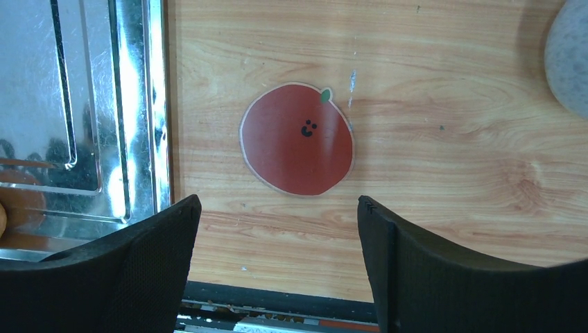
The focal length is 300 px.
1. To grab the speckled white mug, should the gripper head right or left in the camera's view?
right
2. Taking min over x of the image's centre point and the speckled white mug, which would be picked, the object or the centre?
the centre
